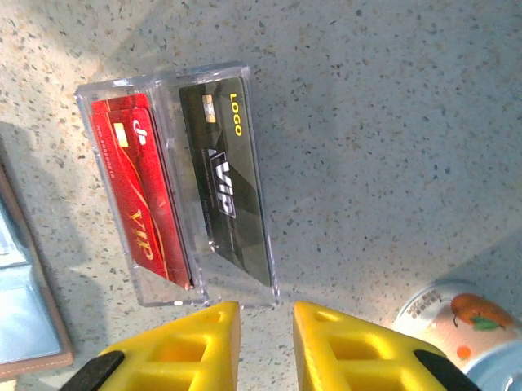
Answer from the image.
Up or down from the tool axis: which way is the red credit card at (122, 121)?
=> up
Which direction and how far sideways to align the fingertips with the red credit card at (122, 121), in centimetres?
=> left by 6.3 centimetres
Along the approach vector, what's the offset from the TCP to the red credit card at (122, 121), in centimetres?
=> around 7.1 centimetres
